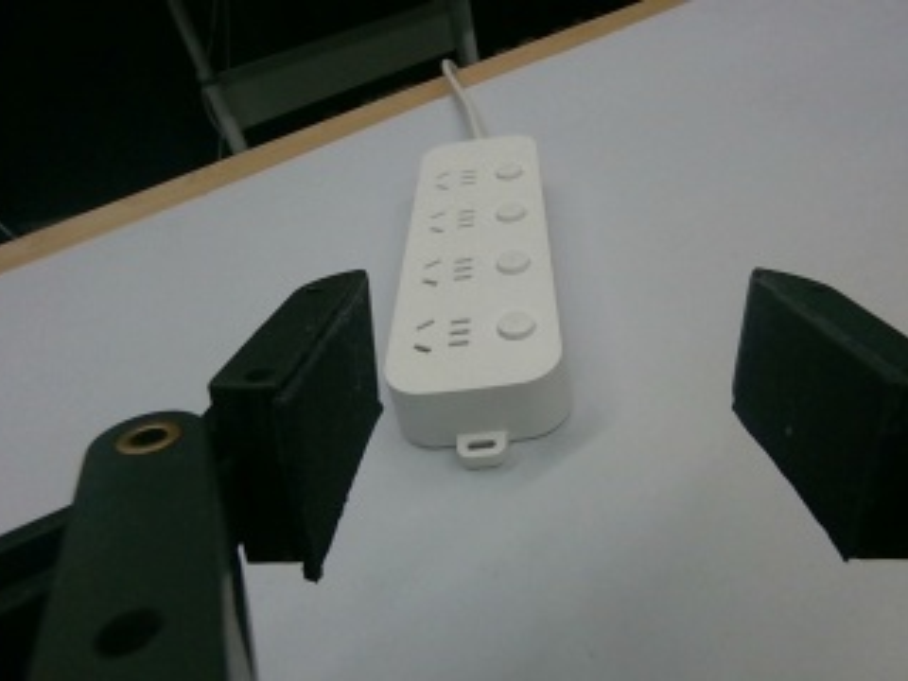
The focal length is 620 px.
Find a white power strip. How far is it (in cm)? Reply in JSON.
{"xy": [475, 364], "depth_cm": 23.1}
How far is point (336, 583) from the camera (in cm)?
20.6
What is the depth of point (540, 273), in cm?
26.7
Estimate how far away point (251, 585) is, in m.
0.208
